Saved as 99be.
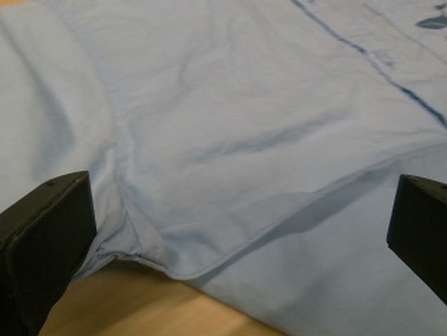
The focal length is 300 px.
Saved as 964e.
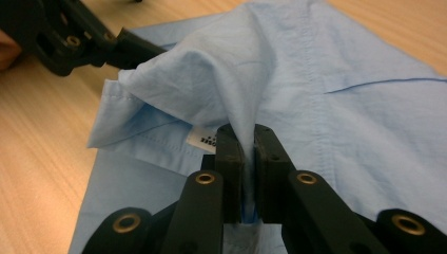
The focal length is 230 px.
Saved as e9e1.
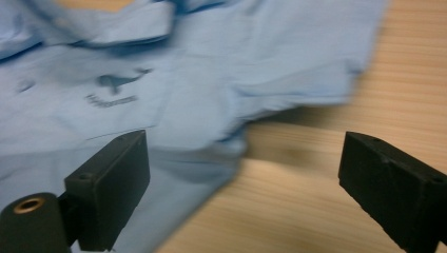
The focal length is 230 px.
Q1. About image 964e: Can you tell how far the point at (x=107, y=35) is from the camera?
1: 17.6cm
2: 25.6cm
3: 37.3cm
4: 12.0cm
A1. 4

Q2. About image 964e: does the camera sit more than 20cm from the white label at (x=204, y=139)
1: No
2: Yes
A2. 1

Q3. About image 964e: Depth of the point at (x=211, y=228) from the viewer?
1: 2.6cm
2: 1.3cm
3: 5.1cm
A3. 3

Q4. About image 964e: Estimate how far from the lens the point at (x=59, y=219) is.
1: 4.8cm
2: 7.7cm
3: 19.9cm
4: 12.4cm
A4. 4

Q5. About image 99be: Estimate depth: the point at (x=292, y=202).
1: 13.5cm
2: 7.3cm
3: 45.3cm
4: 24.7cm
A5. 1

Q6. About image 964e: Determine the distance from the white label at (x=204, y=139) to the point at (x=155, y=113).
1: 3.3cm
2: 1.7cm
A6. 1

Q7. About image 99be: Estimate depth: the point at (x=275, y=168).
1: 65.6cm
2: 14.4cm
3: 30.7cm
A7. 2

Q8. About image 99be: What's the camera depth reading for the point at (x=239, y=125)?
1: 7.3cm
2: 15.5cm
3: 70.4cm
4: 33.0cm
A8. 2

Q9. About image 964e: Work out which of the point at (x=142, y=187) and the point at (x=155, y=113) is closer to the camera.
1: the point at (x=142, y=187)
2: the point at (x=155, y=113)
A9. 1

